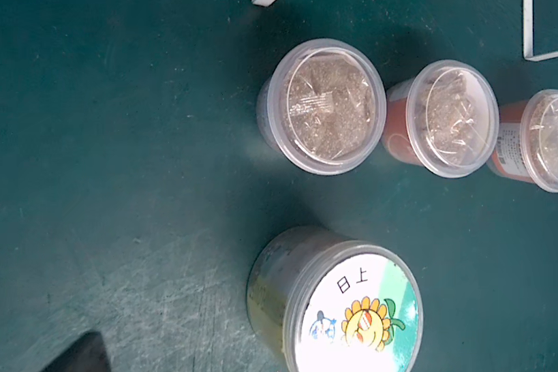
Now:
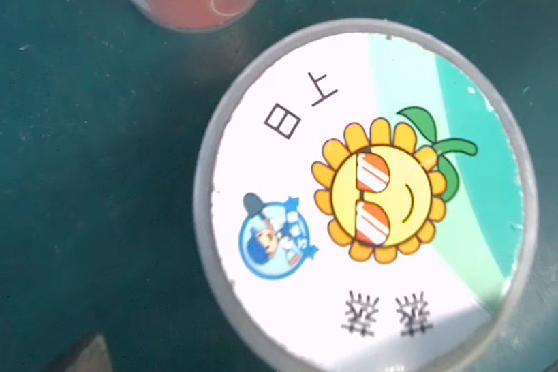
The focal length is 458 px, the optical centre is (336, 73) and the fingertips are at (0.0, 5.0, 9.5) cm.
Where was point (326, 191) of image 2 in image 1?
[347, 321]
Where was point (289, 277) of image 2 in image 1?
[321, 348]
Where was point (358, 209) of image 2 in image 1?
[354, 333]
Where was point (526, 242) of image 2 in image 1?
out of view
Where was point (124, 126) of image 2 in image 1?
[223, 189]
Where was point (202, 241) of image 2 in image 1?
[294, 320]
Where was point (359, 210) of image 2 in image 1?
[355, 334]
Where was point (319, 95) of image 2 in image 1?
[360, 279]
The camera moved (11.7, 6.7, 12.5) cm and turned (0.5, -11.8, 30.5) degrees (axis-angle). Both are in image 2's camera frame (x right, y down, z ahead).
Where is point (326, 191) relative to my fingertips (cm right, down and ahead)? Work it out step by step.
Match in image 1: (347, 321)
Lens distortion: small
Corrected for the turn = (347, 321) rotated by (-0.5, 11.8, -30.5) degrees = (574, 272)
Shift in x = 574 - 326 = 248 px
Pixels from centre = 574 - 336 = 238 px
Depth = (focal length * move right - pixels from centre * move ahead) / shift = (458 * 11.7 - 238 * 12.5) / 248 = (5358.6 - 2975) / 248 = 2383.6 / 248 = 9.6 cm
Right of the camera ≈ -0.2 cm
Down from the camera ≈ 2.3 cm
From the fingertips = (right, down, depth) - fingertips = (-0.2, 2.3, 9.6) - (0.0, 5.0, 9.5) = (-0.2, -2.7, 0.1) cm
Between the fingers? no
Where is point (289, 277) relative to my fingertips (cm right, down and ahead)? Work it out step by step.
Match in image 1: (321, 348)
Lens distortion: small
Corrected for the turn = (321, 348) rotated by (-0.5, 11.8, -30.5) degrees = (564, 309)
Shift in x = 564 - 289 = 275 px
Pixels from centre = 564 - 336 = 228 px
Depth = (focal length * move right - pixels from centre * move ahead) / shift = (458 * 11.7 - 228 * 12.5) / 275 = (5358.6 - 2850) / 275 = 2508.6 / 275 = 9.1 cm
Right of the camera ≈ -0.9 cm
Down from the camera ≈ 3.8 cm
From the fingertips = (right, down, depth) - fingertips = (-0.9, 3.8, 9.1) - (0.0, 5.0, 9.5) = (-0.9, -1.2, -0.4) cm
Between the fingers? maybe
